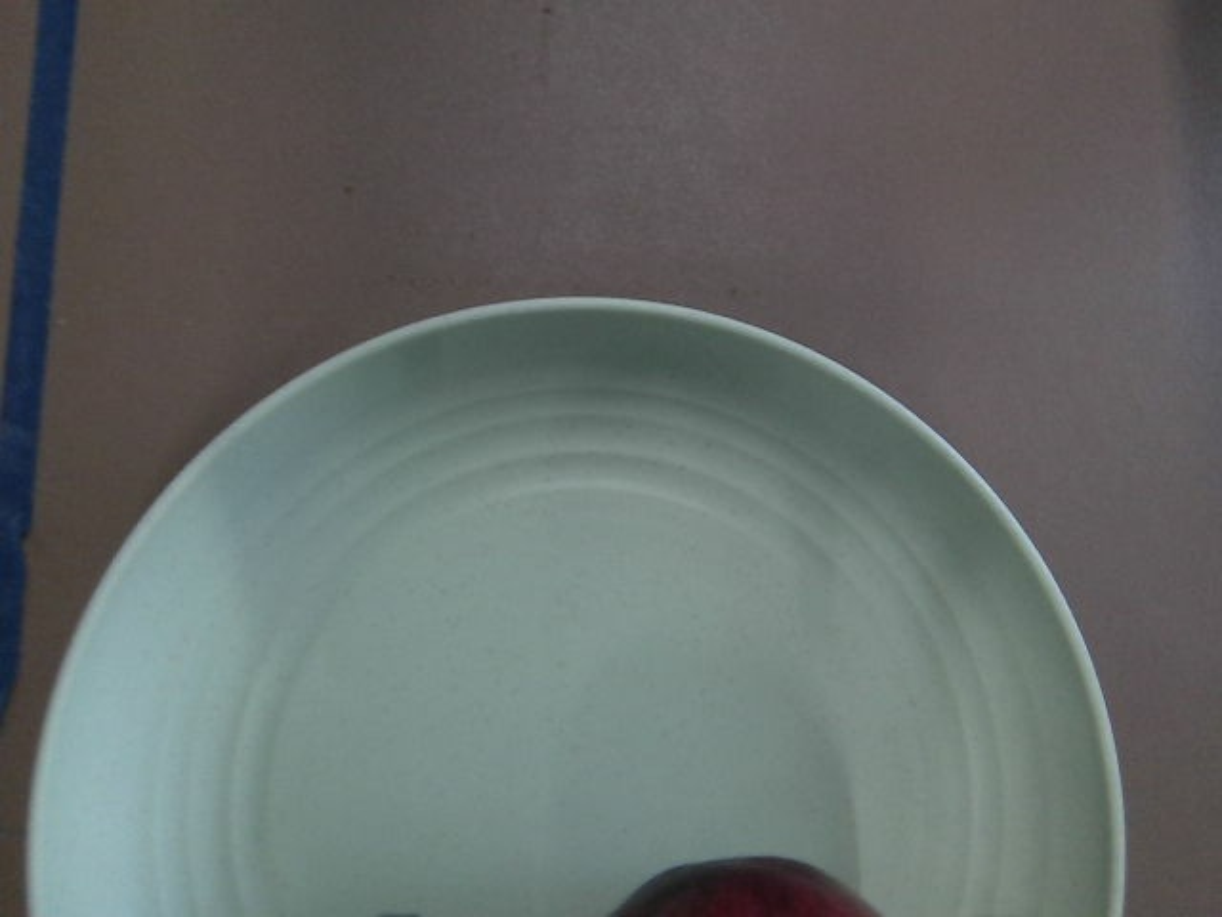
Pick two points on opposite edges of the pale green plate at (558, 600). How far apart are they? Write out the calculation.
Actual size ≈ 20.6 cm
Edge pixels: (90, 608), (1066, 608)
Apparent size = 1066 − 90 = 976 px
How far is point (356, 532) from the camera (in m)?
0.206
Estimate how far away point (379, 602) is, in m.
0.208
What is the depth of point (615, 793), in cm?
20.6
